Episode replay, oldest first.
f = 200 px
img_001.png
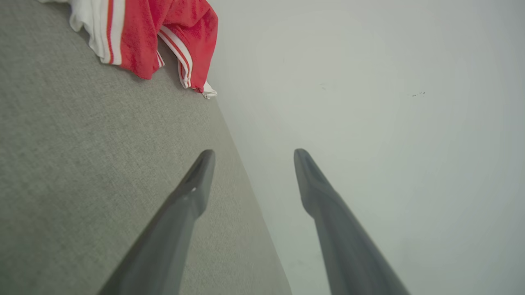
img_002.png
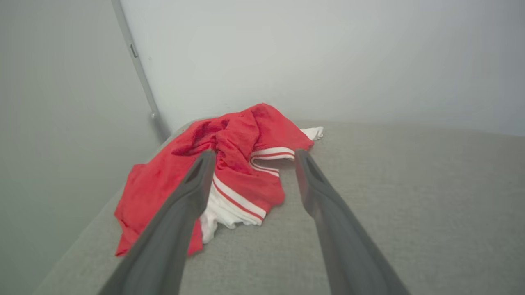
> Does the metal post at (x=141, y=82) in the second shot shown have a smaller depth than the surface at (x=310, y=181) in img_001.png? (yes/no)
no
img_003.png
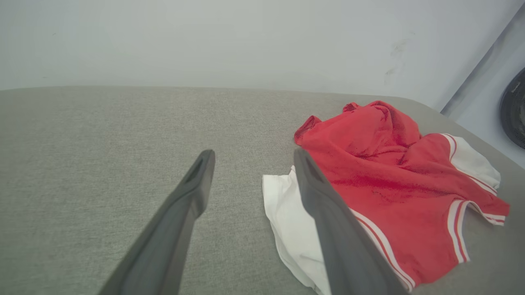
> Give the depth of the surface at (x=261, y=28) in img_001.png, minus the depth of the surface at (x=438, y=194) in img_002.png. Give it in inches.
11.8
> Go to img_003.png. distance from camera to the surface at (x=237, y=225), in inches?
7.5
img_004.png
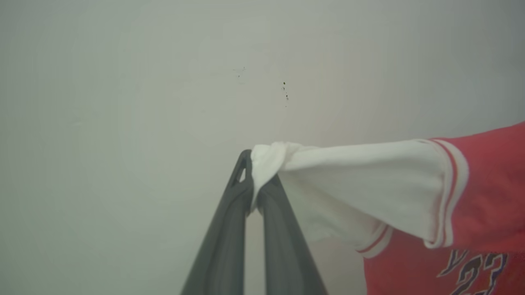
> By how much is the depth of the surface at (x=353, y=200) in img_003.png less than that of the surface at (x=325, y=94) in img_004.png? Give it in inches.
7.9
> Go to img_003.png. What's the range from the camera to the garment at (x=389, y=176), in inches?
9.6
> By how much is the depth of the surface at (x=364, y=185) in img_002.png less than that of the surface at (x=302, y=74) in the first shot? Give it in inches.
12.5
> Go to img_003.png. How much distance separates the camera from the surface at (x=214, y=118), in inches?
12.5
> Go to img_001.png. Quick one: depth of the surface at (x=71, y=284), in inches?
4.5
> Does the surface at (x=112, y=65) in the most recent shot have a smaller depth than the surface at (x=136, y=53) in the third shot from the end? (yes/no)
yes
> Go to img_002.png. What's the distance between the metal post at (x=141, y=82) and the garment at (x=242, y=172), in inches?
23.7
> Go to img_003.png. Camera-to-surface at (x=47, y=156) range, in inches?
8.3
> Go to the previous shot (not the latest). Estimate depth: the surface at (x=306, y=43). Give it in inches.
24.2
